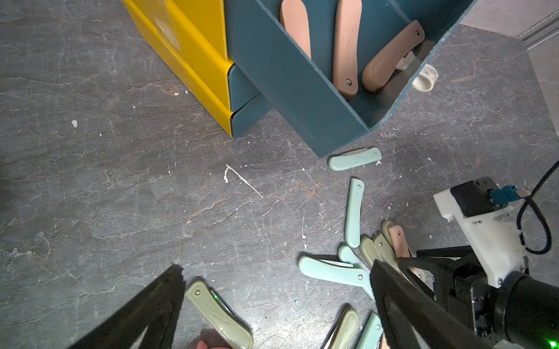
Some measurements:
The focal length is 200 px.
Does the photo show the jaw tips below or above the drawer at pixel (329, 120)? below
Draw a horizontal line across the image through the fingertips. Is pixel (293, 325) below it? yes
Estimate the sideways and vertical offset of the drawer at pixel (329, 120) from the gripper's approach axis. right: 29 millimetres; up: 60 millimetres
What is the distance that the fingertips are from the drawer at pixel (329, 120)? 82 millimetres
